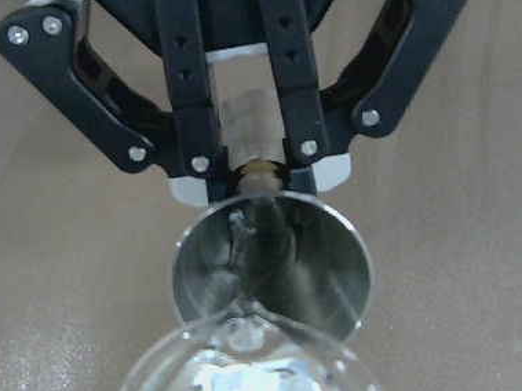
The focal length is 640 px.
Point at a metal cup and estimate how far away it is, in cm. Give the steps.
Position in the image: (280, 249)
Edge pixels: (178, 249), (370, 273)
Apparent size = √((370 - 178)² + (273 - 249)²) = 193 px
Real size ≈ 4.5 cm
Depth = focal length · real size / apparent size = 640 · 4.5 / 193 = 14.9 cm
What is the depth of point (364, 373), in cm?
31.6
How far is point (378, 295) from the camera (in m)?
0.325
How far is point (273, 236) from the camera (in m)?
0.163
